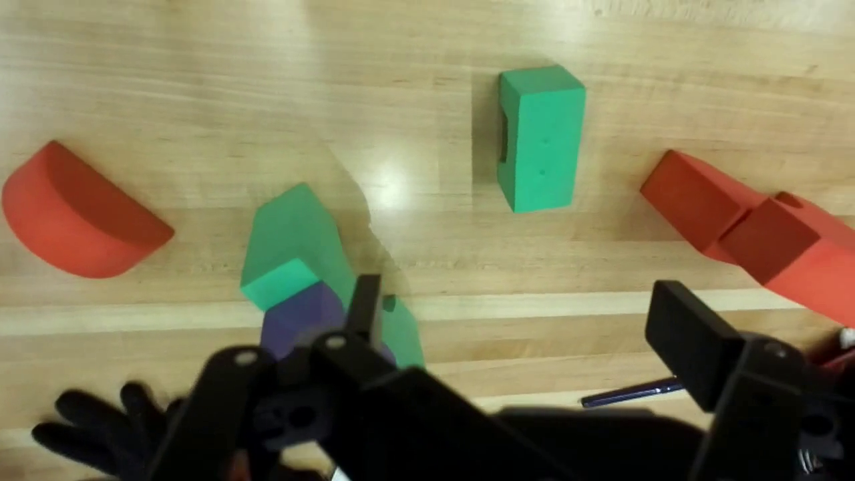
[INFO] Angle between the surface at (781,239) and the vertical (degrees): 1 deg
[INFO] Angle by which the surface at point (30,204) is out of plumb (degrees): 47 deg
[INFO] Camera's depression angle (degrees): 52 deg
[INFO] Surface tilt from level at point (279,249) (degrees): 89 deg
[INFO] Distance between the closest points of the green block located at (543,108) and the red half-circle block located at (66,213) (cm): 20.4 centimeters
